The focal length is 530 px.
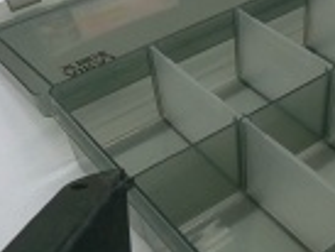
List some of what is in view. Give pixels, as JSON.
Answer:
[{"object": "box", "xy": [287, 130]}]

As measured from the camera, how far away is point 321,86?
0.213 m

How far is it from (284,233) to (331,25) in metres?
0.120

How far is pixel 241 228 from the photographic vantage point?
0.685 feet

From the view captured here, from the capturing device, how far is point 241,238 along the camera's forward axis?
205 millimetres

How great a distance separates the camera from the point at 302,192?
0.603 feet

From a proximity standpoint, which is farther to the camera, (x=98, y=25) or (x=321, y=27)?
(x=98, y=25)

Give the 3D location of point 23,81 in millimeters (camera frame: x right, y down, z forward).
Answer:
(-70, -21, 283)

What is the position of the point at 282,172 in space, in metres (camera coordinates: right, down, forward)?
(0.042, 0.017, 0.188)

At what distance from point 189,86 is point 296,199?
6.8 cm

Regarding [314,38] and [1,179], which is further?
[314,38]

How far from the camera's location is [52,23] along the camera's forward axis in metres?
0.336

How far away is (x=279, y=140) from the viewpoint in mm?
219

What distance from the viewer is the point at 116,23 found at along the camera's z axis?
1.087ft

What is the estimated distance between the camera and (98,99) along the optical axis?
0.241 metres

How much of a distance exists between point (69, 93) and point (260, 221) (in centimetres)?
9.4

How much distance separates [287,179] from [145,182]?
0.051m

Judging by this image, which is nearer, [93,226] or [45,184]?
[93,226]
